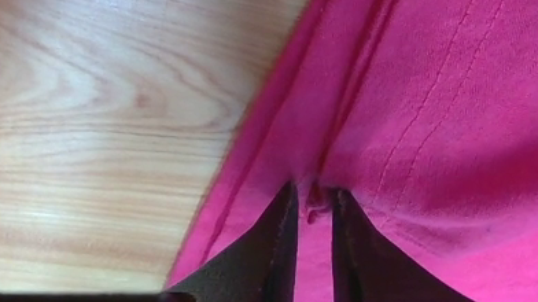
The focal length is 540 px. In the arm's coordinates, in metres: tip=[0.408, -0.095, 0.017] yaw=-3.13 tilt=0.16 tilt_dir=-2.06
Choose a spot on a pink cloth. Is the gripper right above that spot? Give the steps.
Pink cloth: pixel (515, 62)
Going straight down, the gripper lands at: (313, 193)
Gap right in the image: about 0.046 m
Gap up in the image: about 0.044 m
Image right, in the arm's axes = (cos(yaw), sin(yaw)) = (cos(-3.13), sin(-3.13)) = (-1.000, -0.012)
Image up, in the arm's axes = (-sin(yaw), cos(yaw)) = (0.012, -1.000)
Move = gap right * image right + gap up * image up = 0.046 * (-1.000, -0.012) + 0.044 * (0.012, -1.000) = (-0.045, -0.045) m
Goal = tip + move = (0.408, -0.095) + (-0.045, -0.045) = (0.363, -0.140) m
Distance to move = sqrt((-0.045)^2 + (-0.045)^2) = 0.064 m
Lined up (within 0.02 m)? 0.064 >= 0.02, so no
